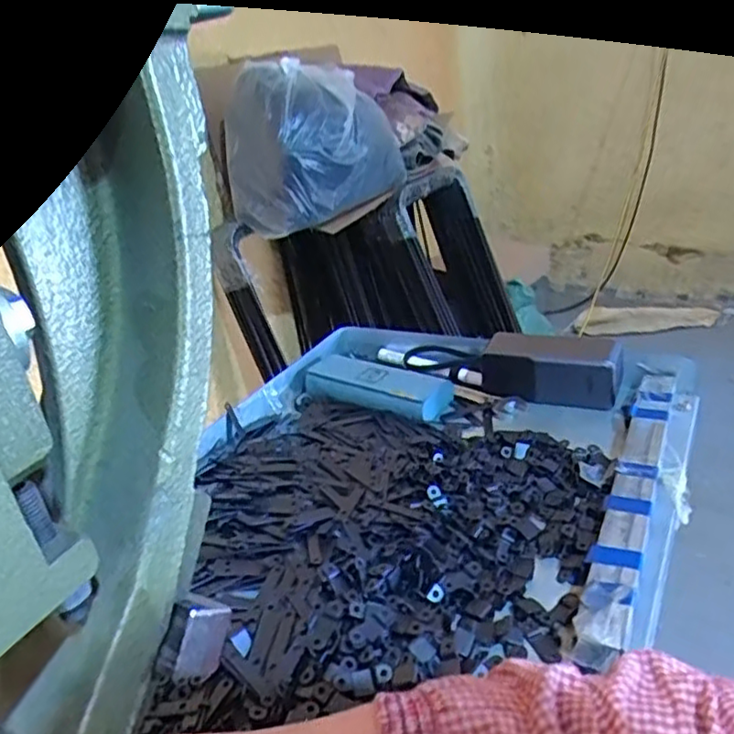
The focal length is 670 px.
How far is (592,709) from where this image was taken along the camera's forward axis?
28.9 centimetres

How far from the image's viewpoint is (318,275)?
1723mm

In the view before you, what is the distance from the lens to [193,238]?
0.198m

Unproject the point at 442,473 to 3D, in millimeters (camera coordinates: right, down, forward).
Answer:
(63, 89, 555)

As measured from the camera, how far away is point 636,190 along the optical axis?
87.53 inches

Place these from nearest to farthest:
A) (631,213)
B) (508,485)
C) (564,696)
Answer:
(564,696), (508,485), (631,213)

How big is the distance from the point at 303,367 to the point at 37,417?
0.591m

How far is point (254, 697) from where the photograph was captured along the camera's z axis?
38.3 cm

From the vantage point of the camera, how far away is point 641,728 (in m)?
0.290

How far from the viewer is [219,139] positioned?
4.792 feet

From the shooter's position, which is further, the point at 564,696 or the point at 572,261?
the point at 572,261

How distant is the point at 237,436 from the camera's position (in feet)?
2.136

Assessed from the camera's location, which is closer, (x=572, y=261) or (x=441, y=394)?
(x=441, y=394)

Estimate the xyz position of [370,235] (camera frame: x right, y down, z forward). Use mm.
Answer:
(8, -322, 1632)

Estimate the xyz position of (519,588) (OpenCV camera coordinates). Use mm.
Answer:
(102, 148, 445)

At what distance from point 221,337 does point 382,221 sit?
19.25 inches

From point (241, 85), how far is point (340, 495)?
3.441ft

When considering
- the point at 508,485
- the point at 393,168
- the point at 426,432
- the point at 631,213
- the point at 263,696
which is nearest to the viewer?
the point at 263,696

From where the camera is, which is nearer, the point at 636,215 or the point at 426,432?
the point at 426,432

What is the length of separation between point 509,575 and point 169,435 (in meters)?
0.323

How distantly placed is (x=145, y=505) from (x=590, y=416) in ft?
1.700

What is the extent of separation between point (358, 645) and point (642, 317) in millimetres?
2312

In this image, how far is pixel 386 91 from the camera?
154.6cm
